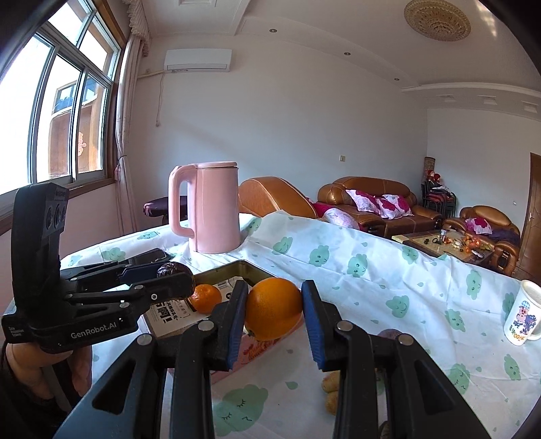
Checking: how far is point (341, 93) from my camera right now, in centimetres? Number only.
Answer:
248.9
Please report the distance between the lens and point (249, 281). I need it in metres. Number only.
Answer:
0.371
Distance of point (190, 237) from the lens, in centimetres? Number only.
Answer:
47.1
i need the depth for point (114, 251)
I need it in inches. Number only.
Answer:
15.5
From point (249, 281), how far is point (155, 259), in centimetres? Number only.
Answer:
22.7
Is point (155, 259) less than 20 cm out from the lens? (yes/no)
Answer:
No.
